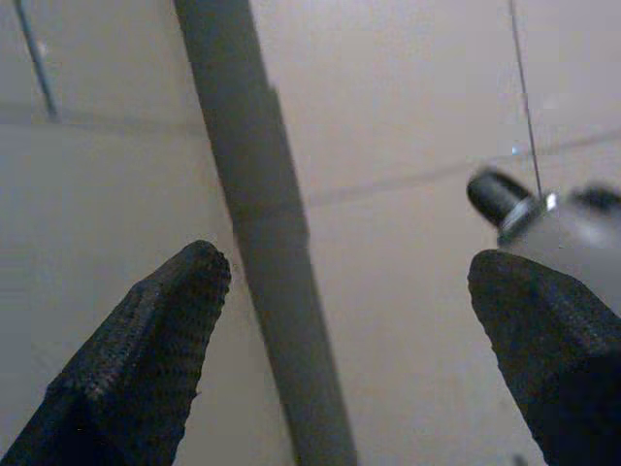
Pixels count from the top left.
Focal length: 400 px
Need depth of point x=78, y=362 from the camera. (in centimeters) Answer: 6.2
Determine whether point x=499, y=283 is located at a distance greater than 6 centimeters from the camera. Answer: yes
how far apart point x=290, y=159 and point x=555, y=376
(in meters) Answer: 0.629
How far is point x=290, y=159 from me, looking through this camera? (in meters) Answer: 0.675
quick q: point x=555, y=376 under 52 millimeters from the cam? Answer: no
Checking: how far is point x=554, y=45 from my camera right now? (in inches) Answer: 20.9
